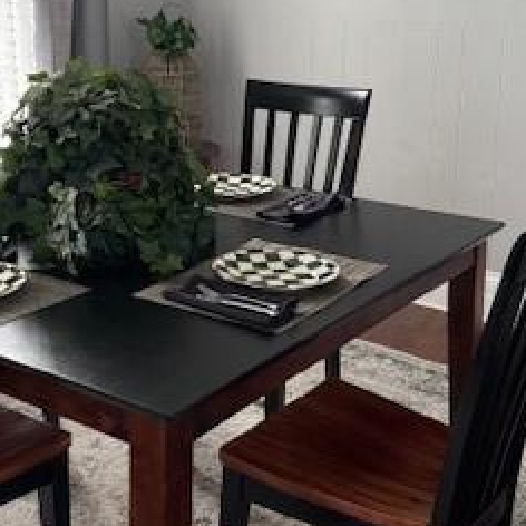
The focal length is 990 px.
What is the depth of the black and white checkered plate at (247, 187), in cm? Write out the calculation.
Endpoints: (207, 183), (279, 186)
Physical size ≈ 19.3 cm
Size in the image = sqrt((279 - 207)^2 + (186 - 183)^2) = 72 px
Distance from the camera = focal length * physical size / size in the image = 990 * 19.3 / 72 = 265.4 cm
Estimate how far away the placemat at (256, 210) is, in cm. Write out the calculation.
Endpoints: (213, 211), (293, 224)
Physical size ≈ 20.9 cm
Size in the image = sqrt((293 - 213)^2 + (224 - 211)^2) = 81 px
Distance from the camera = focal length * physical size / size in the image = 990 * 20.9 / 81 = 255.4 cm
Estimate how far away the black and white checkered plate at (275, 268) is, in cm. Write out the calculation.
Endpoints: (213, 259), (339, 278)
Physical size ≈ 25.0 cm
Size in the image = sqrt((339 - 213)^2 + (278 - 259)^2) = 127 px
Distance from the camera = focal length * physical size / size in the image = 990 * 25.0 / 127 = 194.9 cm
